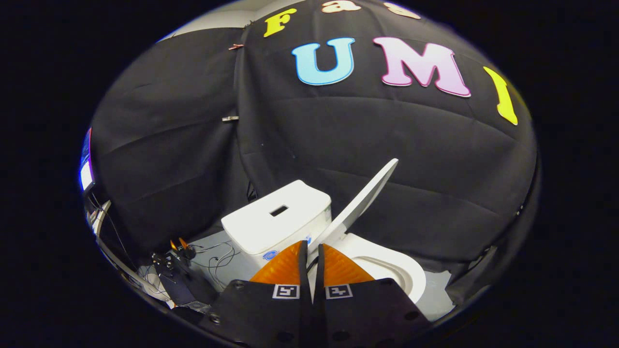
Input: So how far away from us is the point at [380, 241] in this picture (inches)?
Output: 31.0in
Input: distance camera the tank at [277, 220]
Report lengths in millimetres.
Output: 455mm
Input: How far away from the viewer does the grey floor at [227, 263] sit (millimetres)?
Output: 890mm
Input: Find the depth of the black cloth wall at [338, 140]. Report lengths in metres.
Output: 0.692m
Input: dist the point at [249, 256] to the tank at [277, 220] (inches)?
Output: 6.1in
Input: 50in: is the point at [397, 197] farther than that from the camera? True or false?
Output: false
